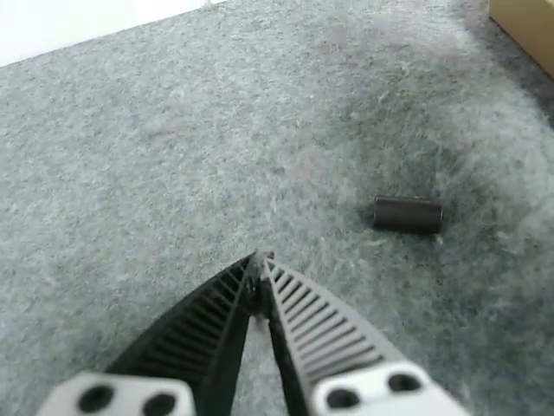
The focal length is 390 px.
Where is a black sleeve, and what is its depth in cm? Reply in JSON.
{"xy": [409, 214], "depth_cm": 20.5}
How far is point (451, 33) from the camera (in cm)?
30.2
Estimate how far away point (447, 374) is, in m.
0.171
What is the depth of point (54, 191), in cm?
29.4
